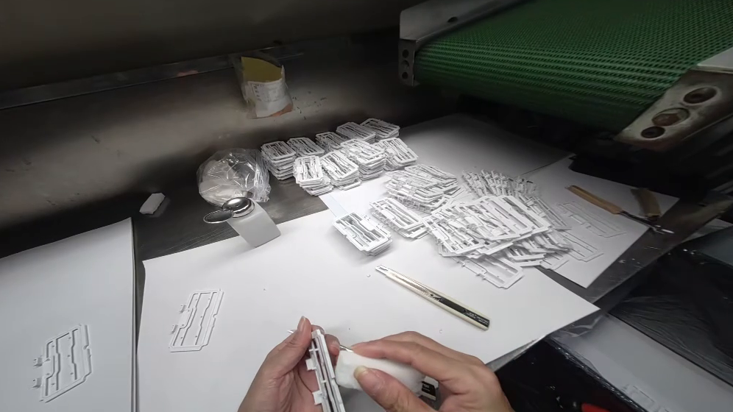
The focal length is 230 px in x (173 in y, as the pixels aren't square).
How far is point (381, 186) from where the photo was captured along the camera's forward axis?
45.4cm

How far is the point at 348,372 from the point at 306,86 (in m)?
0.531

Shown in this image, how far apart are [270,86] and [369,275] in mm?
384

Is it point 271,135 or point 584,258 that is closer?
point 584,258

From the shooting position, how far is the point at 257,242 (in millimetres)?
329

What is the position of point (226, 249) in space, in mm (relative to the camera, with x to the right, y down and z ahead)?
(-219, 89, 327)

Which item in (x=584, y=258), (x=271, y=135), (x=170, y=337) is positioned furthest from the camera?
(x=271, y=135)

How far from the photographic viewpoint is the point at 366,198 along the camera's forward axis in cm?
43.0

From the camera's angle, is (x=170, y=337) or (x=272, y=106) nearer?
(x=170, y=337)

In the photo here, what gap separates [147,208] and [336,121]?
0.458 meters

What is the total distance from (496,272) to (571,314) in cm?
8.3

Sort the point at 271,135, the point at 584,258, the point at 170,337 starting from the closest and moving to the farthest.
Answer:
the point at 170,337
the point at 584,258
the point at 271,135

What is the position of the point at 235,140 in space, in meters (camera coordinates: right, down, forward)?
(-0.257, -0.170, 0.427)

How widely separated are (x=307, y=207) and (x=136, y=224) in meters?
0.324

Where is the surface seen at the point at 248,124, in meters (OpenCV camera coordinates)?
(-0.221, -0.202, 0.415)

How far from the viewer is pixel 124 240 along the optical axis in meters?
0.327

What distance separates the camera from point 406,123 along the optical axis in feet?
2.133

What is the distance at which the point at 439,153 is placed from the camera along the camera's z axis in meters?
0.659

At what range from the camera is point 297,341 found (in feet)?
0.614

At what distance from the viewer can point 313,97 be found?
453 millimetres

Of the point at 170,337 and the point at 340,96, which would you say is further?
the point at 340,96

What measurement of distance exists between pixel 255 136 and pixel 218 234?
26.5cm

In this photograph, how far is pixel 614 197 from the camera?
0.433 meters
